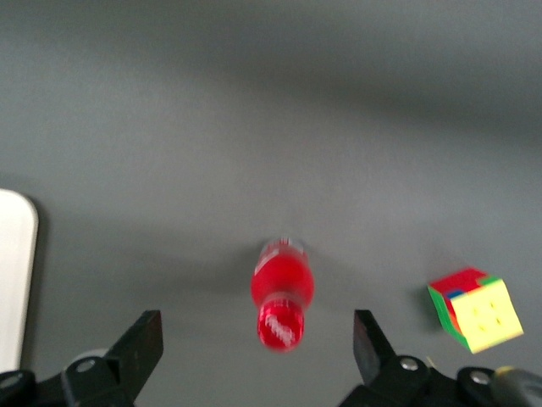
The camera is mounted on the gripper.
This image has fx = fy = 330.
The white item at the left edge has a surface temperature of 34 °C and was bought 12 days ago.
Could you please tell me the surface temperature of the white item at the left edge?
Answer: Its surface temperature is 34 °C.
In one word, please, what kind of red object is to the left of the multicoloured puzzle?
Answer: Bottle
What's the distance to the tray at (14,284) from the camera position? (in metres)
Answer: 0.376
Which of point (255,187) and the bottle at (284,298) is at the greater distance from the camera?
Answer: point (255,187)
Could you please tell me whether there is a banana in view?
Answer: No, there is no banana in view.
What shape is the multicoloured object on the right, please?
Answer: A cube
